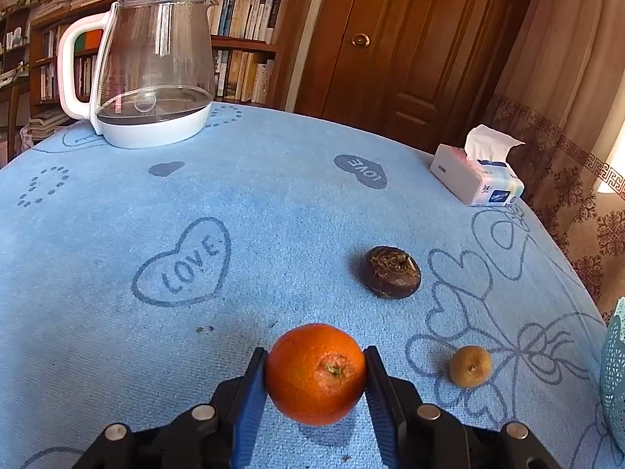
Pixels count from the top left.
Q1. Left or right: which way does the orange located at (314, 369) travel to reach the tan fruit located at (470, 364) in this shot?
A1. right

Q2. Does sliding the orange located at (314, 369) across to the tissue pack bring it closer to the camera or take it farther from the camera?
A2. farther

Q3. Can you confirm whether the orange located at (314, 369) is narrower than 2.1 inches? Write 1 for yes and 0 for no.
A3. 1

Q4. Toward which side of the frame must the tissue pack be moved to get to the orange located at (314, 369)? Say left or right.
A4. left

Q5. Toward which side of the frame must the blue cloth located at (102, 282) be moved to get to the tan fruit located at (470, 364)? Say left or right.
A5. right

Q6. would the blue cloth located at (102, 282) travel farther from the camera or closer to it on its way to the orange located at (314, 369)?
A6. closer

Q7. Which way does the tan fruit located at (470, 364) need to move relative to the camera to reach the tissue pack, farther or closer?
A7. farther

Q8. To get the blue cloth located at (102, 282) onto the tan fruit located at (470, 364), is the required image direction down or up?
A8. down

